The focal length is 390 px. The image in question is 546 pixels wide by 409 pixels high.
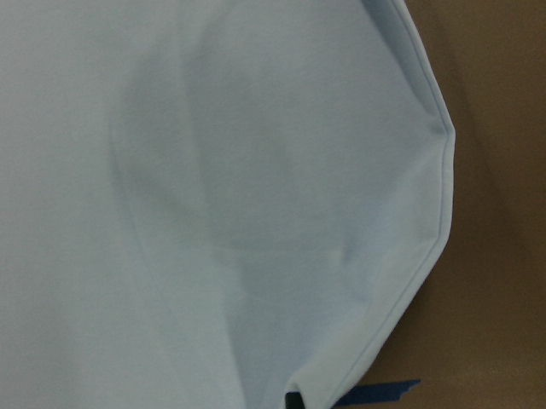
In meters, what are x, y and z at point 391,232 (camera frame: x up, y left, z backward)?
(-0.016, -0.063, -0.214)

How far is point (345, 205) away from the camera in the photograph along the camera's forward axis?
219 mm

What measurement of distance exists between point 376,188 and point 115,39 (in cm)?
18.5

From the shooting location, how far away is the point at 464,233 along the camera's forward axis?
20.8 cm

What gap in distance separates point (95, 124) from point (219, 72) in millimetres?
86

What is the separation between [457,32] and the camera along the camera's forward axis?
0.21 metres

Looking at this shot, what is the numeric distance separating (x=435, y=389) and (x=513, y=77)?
0.17 m

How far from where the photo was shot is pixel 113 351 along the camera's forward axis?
0.788 ft

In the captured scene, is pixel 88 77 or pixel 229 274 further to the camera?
pixel 88 77

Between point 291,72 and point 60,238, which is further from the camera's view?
point 60,238

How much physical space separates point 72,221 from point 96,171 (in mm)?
35

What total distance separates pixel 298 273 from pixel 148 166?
11.0cm

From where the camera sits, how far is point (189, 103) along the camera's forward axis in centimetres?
23.6

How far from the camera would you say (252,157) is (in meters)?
0.23

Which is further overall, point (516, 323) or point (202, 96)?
point (202, 96)

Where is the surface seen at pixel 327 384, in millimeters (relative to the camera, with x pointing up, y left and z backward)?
(-83, -24, -180)

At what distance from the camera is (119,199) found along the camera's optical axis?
243 millimetres

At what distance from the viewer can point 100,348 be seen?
0.795 ft

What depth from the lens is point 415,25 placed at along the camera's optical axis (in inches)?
8.55

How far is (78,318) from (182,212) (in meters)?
0.10

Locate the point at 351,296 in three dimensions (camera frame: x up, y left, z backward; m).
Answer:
(-0.051, -0.042, -0.215)
